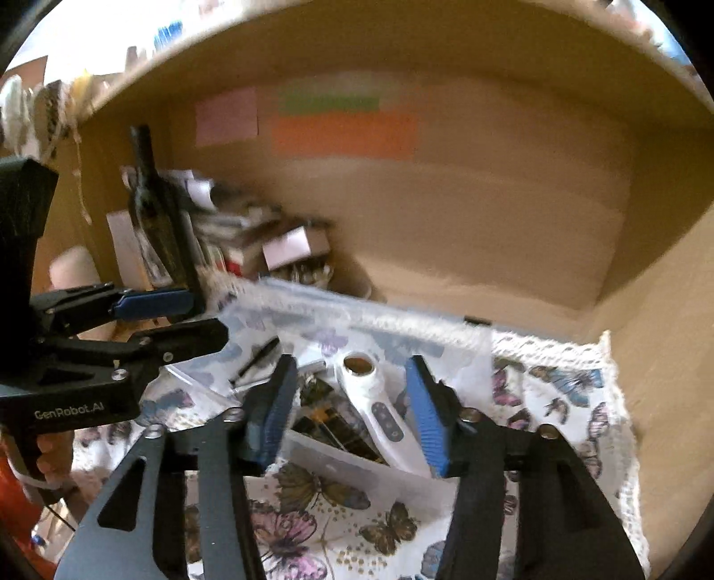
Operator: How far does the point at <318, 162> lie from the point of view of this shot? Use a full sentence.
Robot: Looking through the camera, the point at <318, 162> is about 35.5 centimetres away.
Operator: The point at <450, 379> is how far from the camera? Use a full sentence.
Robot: The point at <450, 379> appears at a camera distance of 27.8 centimetres.
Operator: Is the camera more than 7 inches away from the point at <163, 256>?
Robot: Yes.
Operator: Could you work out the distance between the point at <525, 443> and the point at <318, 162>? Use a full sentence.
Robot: The point at <525, 443> and the point at <318, 162> are 38.8 centimetres apart.
